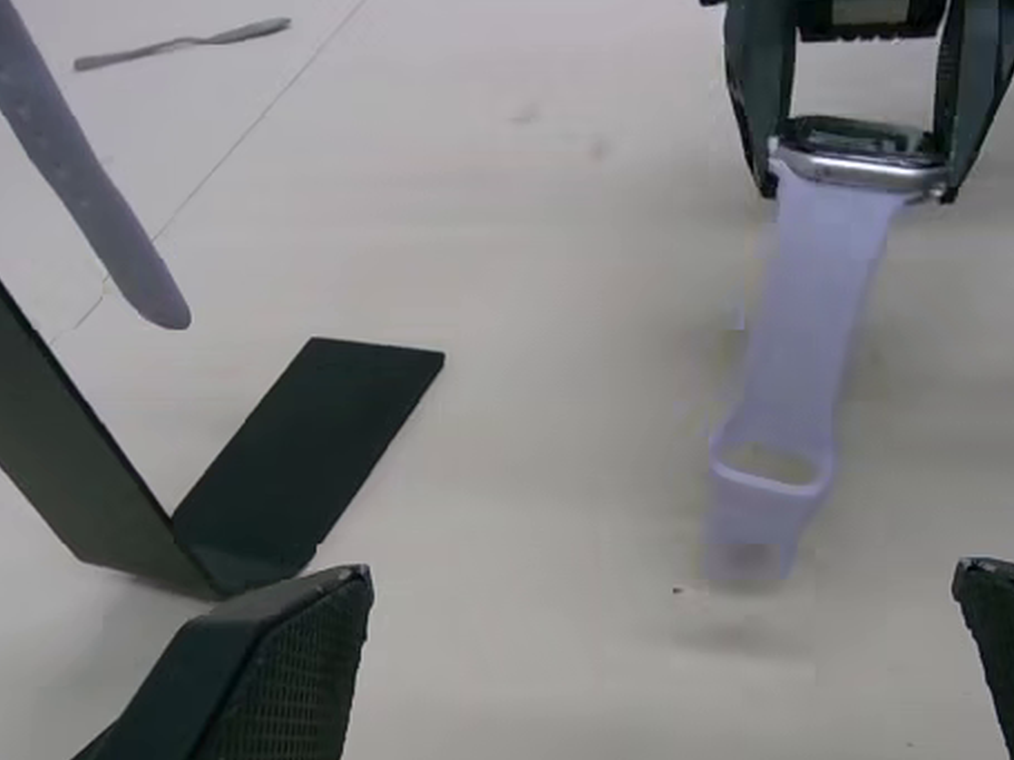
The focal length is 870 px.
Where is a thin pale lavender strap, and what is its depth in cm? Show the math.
Location: (99, 212)
Edge pixels: (33, 162), (81, 134)
Size in pixels = sqrt((81 - 33)^2 + (162 - 134)^2) = 56 px
Real size ≈ 1.2 cm
Depth = focal length * real size / size in pixels = 870 * 1.2 / 56 = 18.6 cm
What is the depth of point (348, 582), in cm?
9.6
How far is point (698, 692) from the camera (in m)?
0.21
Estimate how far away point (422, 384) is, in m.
0.30
